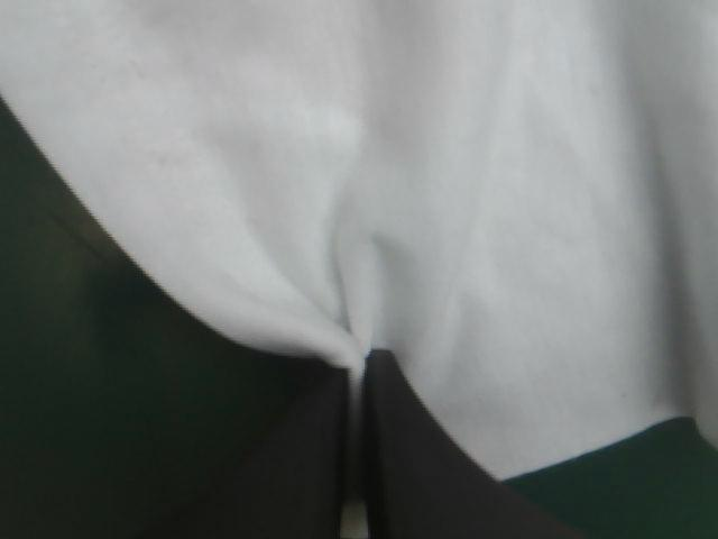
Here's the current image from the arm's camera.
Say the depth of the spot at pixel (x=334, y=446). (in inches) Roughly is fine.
I'd say 3 in.
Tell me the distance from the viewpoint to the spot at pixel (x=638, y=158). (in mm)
The spot at pixel (x=638, y=158) sits about 111 mm away.
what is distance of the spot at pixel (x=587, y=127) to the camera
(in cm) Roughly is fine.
Looks like 11 cm.
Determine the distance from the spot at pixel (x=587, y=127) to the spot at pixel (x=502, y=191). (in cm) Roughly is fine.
They're about 2 cm apart.
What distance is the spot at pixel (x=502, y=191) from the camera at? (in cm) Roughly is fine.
Around 11 cm.
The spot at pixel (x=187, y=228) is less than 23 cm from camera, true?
yes
